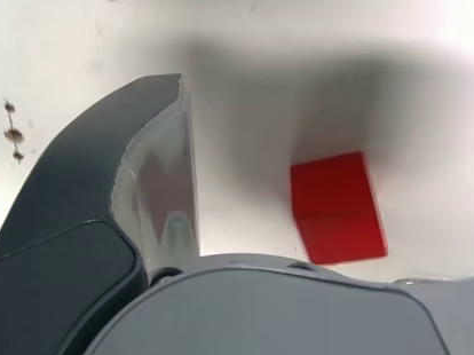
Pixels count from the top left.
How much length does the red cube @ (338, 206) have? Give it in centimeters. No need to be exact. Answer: It comes to about 5 centimeters.
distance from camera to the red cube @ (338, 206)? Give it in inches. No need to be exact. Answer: About 8 inches from the camera.
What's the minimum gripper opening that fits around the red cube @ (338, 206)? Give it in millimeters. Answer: Approximately 38 millimeters.
